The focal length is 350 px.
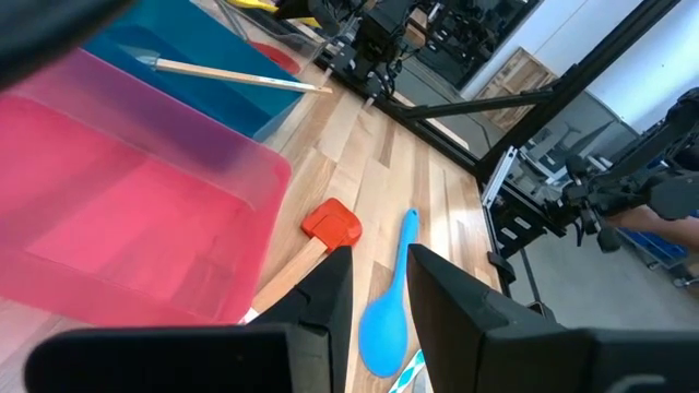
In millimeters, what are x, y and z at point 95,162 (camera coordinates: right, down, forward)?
(-227, -34, 311)

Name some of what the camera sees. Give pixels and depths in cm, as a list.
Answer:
- blue spoon (384, 317): 37.3 cm
- blue tray (208, 93): 47.1 cm
- red spatula (331, 224): 41.8 cm
- pink tray (120, 207): 29.5 cm

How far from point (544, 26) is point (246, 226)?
16.292ft

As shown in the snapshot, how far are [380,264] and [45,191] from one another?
0.329 m

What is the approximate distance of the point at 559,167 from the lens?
3.088 m

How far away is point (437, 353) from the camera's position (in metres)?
0.081

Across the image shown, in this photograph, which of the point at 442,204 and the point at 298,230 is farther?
the point at 442,204

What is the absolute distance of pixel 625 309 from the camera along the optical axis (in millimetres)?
3278

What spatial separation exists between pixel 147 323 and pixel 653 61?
15.652 ft

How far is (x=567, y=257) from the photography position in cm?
342.0

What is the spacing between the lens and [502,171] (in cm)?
77.6

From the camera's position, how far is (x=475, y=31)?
2.101 metres

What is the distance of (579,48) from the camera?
4107 mm

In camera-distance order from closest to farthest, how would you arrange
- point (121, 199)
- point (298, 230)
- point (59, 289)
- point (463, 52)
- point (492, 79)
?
point (59, 289) < point (121, 199) < point (298, 230) < point (463, 52) < point (492, 79)

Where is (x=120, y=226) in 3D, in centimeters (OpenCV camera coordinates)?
(-18.7, 2.1, 28.4)

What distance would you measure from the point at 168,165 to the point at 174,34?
0.244 m

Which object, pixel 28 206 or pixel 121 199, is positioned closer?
pixel 28 206

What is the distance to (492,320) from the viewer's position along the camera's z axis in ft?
0.202
